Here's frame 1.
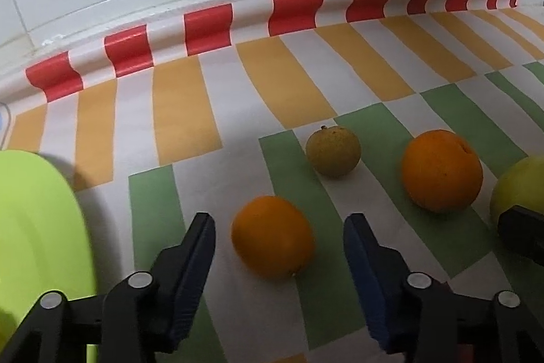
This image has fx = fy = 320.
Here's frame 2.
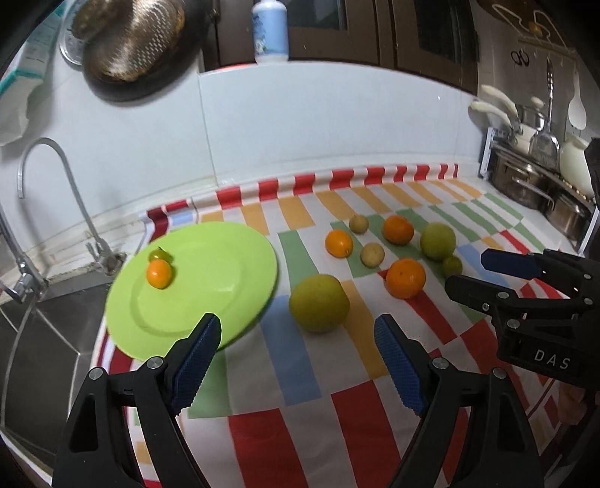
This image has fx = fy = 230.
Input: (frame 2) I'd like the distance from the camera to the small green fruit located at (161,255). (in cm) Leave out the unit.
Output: 26
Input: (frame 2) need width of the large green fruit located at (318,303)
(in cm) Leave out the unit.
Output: 5
